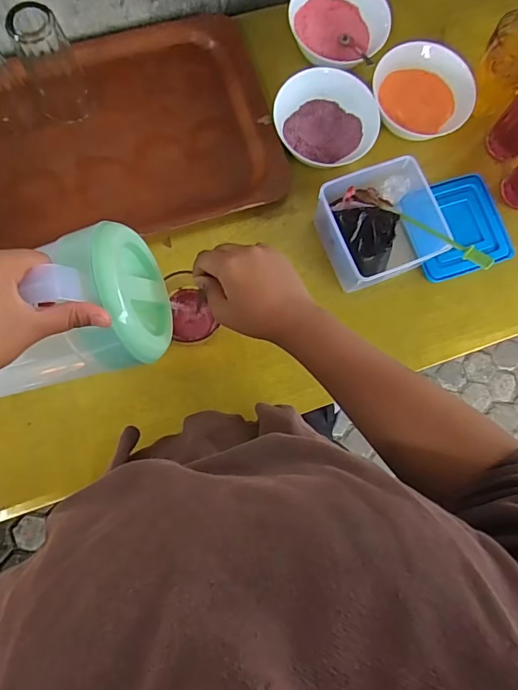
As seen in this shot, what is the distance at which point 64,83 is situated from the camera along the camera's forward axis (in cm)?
58.9

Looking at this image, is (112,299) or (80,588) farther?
(112,299)

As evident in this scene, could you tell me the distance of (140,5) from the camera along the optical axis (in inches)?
24.97

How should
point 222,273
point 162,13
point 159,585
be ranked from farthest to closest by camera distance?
point 162,13 → point 222,273 → point 159,585

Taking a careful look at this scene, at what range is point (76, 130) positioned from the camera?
635mm

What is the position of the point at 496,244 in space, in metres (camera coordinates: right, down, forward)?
(0.341, -0.145, 0.650)

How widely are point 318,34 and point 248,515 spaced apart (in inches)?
27.81

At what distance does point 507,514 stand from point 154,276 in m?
0.347

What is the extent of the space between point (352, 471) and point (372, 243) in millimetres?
389

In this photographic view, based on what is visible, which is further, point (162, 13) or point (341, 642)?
point (162, 13)

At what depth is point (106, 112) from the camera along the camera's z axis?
0.639 m

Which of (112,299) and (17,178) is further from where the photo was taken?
(17,178)

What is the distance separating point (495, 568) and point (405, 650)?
7.6 cm

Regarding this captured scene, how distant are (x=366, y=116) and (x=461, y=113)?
0.139m

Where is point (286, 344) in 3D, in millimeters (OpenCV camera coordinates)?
(24, -1, 405)

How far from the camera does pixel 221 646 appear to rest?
0.524 ft

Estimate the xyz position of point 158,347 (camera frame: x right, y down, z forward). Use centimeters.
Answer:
(-9.0, 0.2, 40.6)

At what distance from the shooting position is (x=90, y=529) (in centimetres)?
23.4

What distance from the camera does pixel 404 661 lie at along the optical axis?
162mm

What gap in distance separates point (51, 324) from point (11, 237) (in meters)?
0.363

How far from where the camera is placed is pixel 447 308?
2.110 feet

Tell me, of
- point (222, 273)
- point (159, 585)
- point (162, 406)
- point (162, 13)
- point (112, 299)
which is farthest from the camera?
point (162, 13)

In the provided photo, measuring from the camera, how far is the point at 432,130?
663 mm
